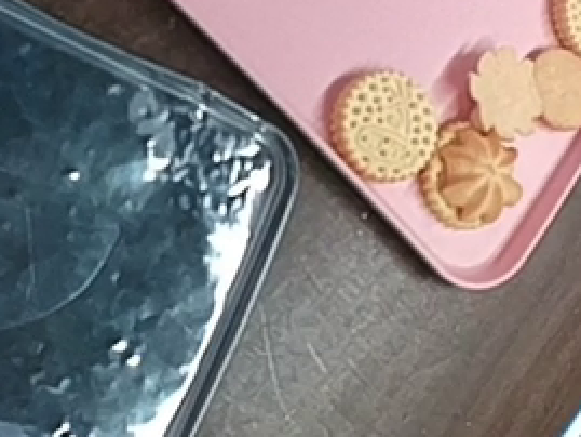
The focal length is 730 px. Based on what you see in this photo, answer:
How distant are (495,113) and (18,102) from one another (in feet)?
0.669

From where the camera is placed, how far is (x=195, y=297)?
283 millimetres

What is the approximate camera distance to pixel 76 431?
0.266 meters

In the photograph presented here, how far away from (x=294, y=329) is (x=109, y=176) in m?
0.099

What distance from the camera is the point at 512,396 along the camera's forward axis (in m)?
0.343

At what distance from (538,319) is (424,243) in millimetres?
83

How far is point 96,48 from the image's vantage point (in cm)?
26.7

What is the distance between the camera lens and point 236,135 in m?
0.288

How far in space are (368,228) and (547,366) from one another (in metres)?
0.127

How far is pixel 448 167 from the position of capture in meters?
0.312

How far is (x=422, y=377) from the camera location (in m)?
0.324

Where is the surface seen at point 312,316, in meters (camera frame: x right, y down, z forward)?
(0.009, 0.041, 0.303)

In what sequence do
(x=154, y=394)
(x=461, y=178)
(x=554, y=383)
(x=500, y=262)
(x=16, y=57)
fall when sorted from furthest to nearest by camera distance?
(x=554, y=383) → (x=500, y=262) → (x=461, y=178) → (x=154, y=394) → (x=16, y=57)

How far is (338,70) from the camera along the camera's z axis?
0.995 ft

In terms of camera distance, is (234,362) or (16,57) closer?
(16,57)

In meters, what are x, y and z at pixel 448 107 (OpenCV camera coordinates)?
(0.072, -0.049, 0.324)

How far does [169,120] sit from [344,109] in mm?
71

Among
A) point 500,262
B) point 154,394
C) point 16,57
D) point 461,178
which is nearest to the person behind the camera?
point 16,57

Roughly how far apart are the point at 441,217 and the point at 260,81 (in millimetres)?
102

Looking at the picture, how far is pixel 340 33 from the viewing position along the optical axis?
304 millimetres

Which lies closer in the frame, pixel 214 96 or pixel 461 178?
pixel 214 96

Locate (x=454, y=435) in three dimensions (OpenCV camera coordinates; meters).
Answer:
(0.079, 0.103, 0.331)
